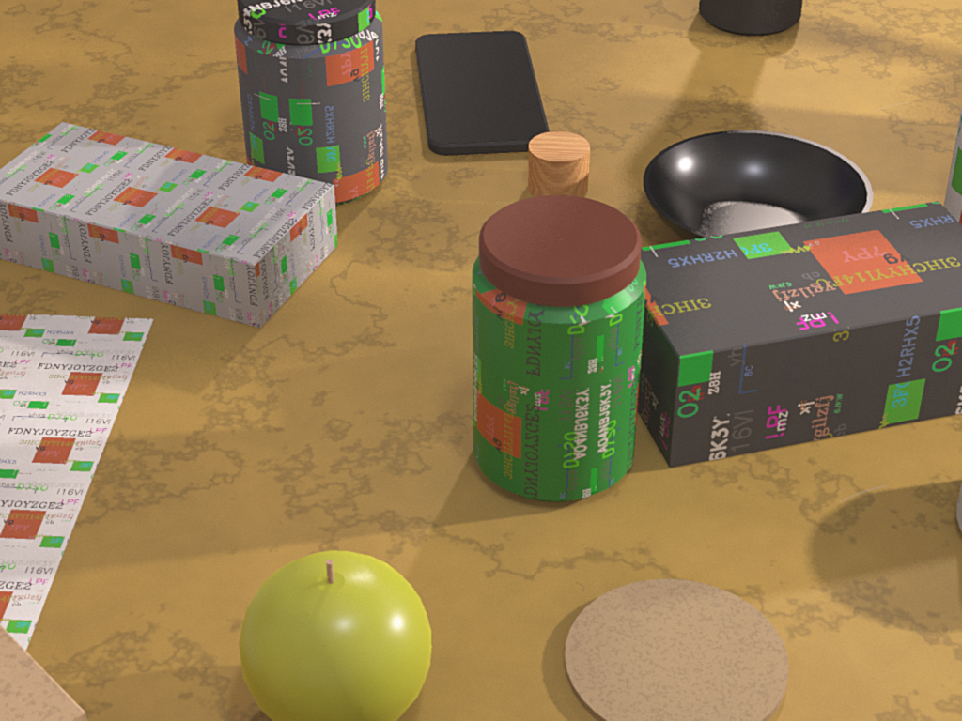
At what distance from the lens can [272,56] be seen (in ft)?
3.031

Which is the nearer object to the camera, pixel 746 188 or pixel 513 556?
pixel 513 556

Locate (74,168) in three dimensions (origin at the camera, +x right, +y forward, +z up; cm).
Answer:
(-22.7, 94.1, 10.7)

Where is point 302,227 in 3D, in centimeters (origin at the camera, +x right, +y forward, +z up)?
(-9.6, 90.4, 7.1)

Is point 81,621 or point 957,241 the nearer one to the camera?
point 81,621

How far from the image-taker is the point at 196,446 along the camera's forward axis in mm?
810

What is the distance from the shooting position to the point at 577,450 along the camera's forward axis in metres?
0.752

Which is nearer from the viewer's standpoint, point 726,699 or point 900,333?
point 726,699

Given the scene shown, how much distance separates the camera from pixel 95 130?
0.976 meters

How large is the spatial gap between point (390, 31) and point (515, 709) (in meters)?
0.623

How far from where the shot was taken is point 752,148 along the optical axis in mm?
993

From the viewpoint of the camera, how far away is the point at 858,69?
3.694 feet

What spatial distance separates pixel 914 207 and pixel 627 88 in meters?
0.293

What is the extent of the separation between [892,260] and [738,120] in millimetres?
273

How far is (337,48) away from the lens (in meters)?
0.925

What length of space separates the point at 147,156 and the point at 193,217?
0.074 meters

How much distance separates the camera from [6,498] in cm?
78.0

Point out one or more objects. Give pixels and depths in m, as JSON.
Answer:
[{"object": "cylinder", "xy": [558, 164], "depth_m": 0.973}]
